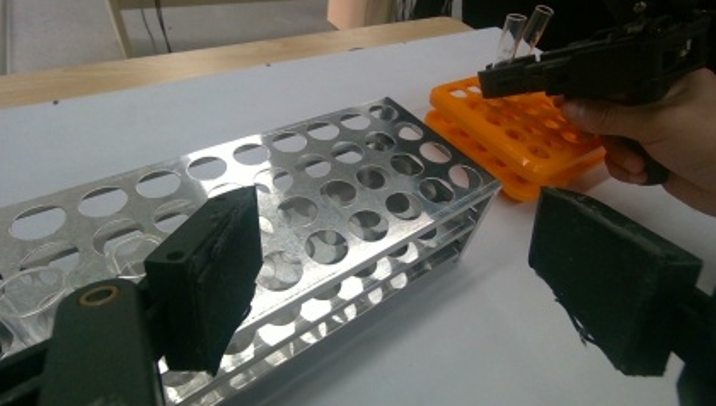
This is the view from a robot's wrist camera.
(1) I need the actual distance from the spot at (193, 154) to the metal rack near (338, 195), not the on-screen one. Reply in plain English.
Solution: Approximately 7.7 centimeters.
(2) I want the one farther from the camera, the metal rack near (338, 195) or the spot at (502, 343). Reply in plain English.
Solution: Looks like the spot at (502, 343).
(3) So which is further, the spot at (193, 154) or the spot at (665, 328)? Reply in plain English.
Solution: My answer is the spot at (193, 154).
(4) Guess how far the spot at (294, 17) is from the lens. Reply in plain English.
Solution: Around 225.6 centimeters.
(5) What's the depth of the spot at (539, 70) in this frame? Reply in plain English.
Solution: Depth: 26.6 centimeters.
